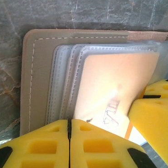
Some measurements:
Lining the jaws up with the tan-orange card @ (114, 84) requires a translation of 2.5 centimeters right and 1.8 centimeters up.
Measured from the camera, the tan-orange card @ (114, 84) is 9.8 centimeters away.
